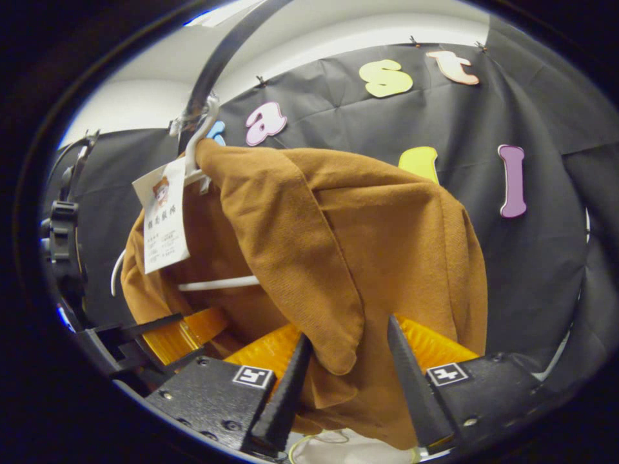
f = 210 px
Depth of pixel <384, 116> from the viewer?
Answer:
22.8 in.
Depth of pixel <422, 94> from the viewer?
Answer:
19.7 in.
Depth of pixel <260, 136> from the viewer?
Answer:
31.2 in.
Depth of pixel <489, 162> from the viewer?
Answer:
17.0 in.
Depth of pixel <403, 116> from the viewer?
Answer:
21.6 in.
